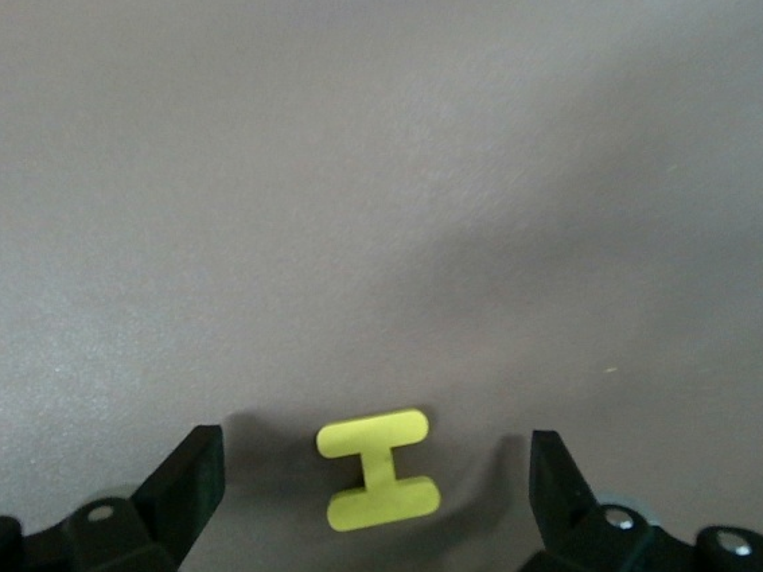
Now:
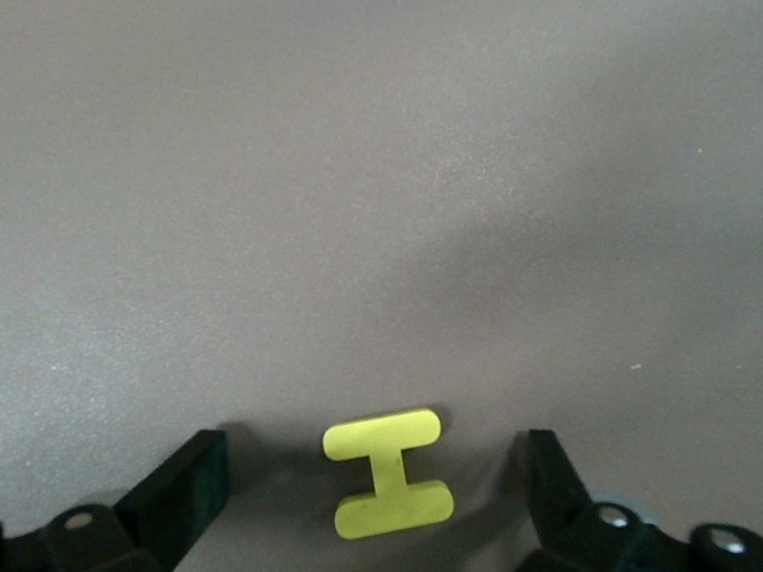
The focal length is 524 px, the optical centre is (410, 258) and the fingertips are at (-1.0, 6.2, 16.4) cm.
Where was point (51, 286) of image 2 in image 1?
[55, 290]
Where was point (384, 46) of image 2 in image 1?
[377, 64]
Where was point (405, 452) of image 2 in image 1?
[394, 449]
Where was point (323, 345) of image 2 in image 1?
[317, 348]
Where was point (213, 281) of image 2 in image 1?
[212, 288]
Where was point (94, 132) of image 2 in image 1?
[96, 142]
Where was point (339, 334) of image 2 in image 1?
[333, 338]
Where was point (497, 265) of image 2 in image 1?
[482, 275]
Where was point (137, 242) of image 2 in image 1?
[139, 250]
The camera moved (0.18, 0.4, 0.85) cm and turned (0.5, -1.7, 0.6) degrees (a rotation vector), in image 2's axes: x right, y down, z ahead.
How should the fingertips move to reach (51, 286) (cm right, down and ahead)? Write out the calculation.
In image 1: (55, 290)
Lens distortion: small
Without the rotation = (55, 290) rotated by (-0.5, 1.7, -0.6) degrees = (77, 297)
Disparity in x = 77 - 51 = 26 px
Pixels from centre = 77 - 410 = -333 px
Depth = (focal length × move right - pixels from centre × move ahead) / disparity = (524 × 0.18 - (-333) × 0.85) / 26 = (94.32 - (-283.05)) / 26 = 377.37 / 26 = 14.5 cm
Right of the camera ≈ -10.1 cm
Down from the camera ≈ 0.8 cm
Offset = (right, down, depth) - fingertips = (-10.1, 0.8, 14.5) - (-1.0, 6.2, 16.4) = (-9.1, -5.4, -1.9) cm
Would the fingertips close on that exact spot? no
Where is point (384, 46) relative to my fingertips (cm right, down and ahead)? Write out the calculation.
In image 1: (377, 64)
Lens distortion: small
Without the rotation = (377, 64) rotated by (-0.5, 1.7, -0.6) degrees = (391, 70)
Disparity in y = 70 - 46 = 24 px
Pixels from centre = 70 - 258 = -188 px
Depth = (focal length × move down - pixels from centre × move ahead) / disparity = (524 × 0.4 - (-188) × 0.85) / 24 = (209.6 - (-159.8)) / 24 = 369.4 / 24 = 15.4 cm
Right of the camera = (x - centre x) × depth / focal length = (384 - 410) × 15.4 / 524 = -0.8 cm
Down from the camera = (y - centre y) × depth / focal length = (46 - 258) × 15.4 / 524 = -6.2 cm
Offset = (right, down, depth) - fingertips = (-0.8, -6.2, 15.4) - (-1.0, 6.2, 16.4) = (0.2, -12.4, -1.0) cm
Would the fingertips close on that exact spot? no
